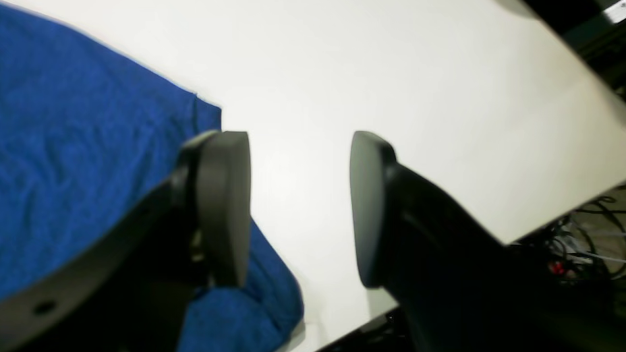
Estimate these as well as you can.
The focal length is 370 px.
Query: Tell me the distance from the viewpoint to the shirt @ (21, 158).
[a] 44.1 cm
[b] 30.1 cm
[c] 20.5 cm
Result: [b] 30.1 cm
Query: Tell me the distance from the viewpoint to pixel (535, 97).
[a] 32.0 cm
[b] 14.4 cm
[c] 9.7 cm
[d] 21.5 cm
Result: [d] 21.5 cm
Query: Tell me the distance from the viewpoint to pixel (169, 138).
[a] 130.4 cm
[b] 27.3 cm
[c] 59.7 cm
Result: [b] 27.3 cm
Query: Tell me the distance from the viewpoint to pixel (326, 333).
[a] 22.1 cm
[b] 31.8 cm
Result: [a] 22.1 cm
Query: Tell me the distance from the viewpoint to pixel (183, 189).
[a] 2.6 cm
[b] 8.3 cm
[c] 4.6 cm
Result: [b] 8.3 cm
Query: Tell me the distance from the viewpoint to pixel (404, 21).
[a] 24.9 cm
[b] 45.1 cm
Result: [a] 24.9 cm
